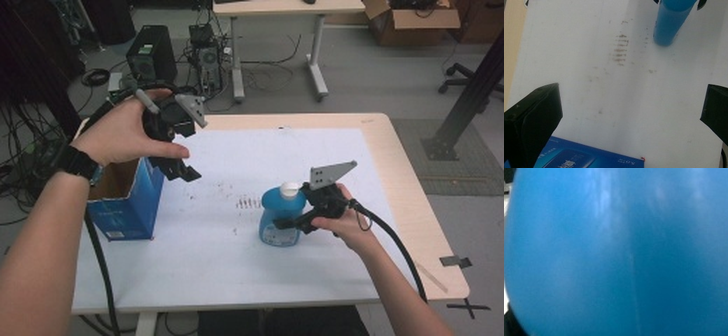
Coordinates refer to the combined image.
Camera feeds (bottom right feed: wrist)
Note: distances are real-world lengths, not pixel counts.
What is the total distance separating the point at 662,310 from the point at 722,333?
17 mm

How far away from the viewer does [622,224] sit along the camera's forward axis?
0.160ft

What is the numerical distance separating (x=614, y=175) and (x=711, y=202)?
21 millimetres

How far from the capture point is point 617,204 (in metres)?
0.049

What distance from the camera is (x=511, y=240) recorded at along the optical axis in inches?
2.49

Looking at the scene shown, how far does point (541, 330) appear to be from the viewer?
0.060 m

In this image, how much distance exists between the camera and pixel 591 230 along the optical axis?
50mm

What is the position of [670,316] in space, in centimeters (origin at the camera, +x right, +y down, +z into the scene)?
(1.2, 1.4, 5.2)

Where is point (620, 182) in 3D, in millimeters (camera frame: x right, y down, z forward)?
(1, -14, 49)

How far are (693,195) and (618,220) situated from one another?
0.016 metres

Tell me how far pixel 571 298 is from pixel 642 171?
3.1cm

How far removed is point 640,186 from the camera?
0.159 feet

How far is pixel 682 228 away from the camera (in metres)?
0.049

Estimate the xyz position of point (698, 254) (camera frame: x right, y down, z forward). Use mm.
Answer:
(17, 0, 50)

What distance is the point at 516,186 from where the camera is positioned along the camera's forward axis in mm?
63

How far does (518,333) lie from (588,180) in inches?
2.17

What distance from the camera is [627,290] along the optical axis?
51 millimetres

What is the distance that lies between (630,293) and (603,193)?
21 mm
